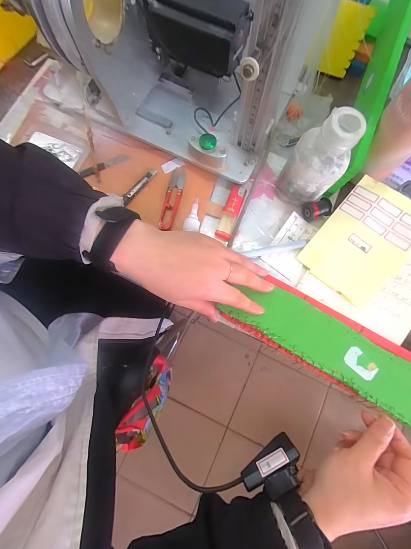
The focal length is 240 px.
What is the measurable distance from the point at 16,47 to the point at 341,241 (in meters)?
0.555

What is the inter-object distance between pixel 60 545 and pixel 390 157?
47.2 centimetres

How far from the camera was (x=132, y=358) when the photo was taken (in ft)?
1.419

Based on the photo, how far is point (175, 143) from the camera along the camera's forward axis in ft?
1.175

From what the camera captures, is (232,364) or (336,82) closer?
(336,82)

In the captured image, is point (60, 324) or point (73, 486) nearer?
point (73, 486)

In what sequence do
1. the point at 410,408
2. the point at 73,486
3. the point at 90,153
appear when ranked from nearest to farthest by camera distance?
the point at 73,486, the point at 410,408, the point at 90,153

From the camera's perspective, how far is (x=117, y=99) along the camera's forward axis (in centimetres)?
31.9

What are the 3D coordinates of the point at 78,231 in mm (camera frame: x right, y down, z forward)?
(-122, -41, 226)

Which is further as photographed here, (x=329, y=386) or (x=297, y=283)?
(x=329, y=386)

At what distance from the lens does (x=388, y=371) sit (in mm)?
278

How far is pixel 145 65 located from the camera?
346mm

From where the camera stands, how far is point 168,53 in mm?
359

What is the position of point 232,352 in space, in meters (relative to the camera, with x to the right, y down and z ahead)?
(0.119, 0.338, 1.030)

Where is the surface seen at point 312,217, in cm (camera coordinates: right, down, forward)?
(15.5, -8.3, 33.6)

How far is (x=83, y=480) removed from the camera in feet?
0.621

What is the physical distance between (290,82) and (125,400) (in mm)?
525

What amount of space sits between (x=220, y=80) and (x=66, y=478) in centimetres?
52.7

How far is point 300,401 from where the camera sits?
0.926m

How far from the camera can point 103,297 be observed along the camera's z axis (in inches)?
30.13

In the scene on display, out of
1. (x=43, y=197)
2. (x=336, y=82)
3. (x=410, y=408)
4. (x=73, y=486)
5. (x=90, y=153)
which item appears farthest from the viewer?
(x=336, y=82)

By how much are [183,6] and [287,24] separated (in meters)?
0.164

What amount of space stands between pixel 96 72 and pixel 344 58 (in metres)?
0.390
